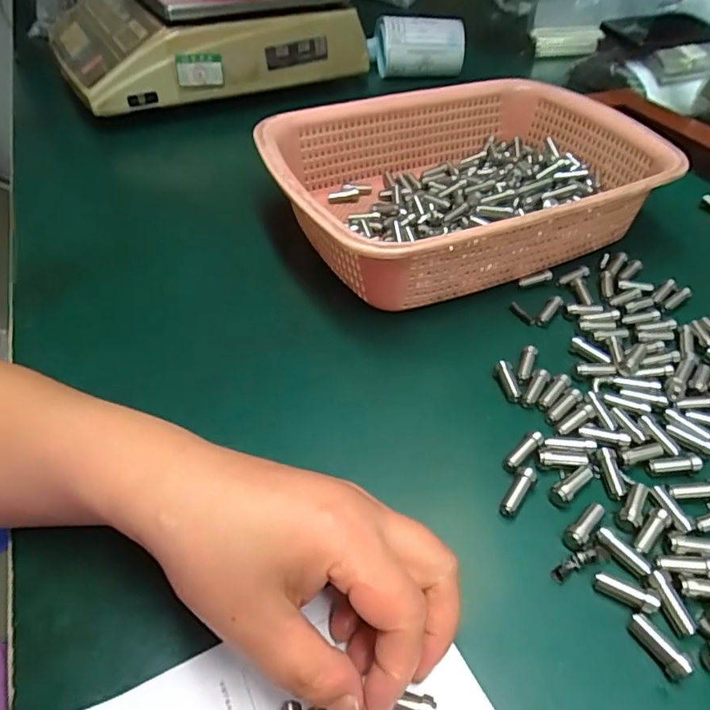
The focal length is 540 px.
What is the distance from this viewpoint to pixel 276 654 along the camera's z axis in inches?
7.51

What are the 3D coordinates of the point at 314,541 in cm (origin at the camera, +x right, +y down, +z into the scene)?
(-1.3, 6.4, 18.8)

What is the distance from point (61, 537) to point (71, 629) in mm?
43

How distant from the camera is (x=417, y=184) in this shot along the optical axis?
502 millimetres

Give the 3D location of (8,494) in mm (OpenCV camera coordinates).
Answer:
(-139, 56, 231)

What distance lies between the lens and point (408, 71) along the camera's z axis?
71.9 centimetres

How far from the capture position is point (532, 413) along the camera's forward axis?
314 millimetres

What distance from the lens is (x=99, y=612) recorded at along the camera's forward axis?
0.241 m

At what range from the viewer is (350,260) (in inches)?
14.08

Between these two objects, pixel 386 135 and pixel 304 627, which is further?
pixel 386 135

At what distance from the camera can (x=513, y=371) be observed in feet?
1.086

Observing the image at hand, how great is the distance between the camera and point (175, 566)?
0.642 feet

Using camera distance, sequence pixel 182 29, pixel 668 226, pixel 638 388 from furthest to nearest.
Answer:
pixel 182 29 → pixel 668 226 → pixel 638 388

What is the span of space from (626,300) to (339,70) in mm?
469

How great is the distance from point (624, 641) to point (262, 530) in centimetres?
16.6

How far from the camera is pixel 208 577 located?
0.190 metres

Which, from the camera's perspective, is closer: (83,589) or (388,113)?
(83,589)

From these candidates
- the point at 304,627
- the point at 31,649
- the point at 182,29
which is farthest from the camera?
the point at 182,29

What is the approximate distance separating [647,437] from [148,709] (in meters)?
0.269

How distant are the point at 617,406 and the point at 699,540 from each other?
8.5 centimetres

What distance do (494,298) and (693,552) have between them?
0.210m

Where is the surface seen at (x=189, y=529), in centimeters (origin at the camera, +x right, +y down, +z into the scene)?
(-5.7, 6.1, 19.4)

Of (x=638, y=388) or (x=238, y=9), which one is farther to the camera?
(x=238, y=9)
